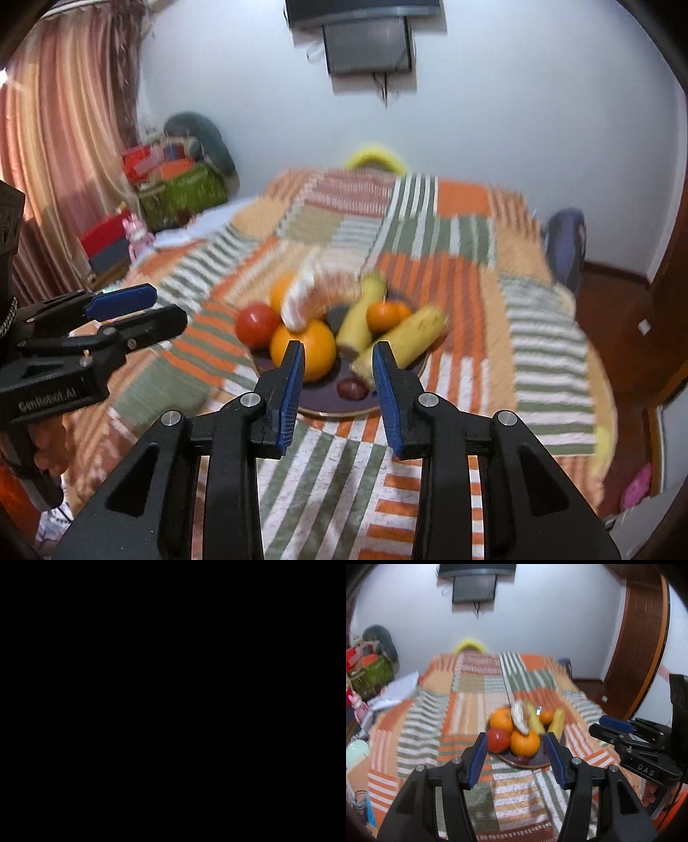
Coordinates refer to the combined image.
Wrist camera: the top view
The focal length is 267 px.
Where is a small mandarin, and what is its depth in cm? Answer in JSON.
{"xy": [382, 318], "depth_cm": 25.7}
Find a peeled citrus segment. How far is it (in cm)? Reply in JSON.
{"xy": [316, 293], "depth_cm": 26.3}
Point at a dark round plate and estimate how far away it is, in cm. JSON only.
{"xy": [326, 408], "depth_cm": 22.2}
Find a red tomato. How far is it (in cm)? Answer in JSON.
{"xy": [256, 323], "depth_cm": 25.7}
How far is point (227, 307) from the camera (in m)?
0.348
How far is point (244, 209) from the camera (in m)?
0.550
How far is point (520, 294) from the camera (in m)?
0.320
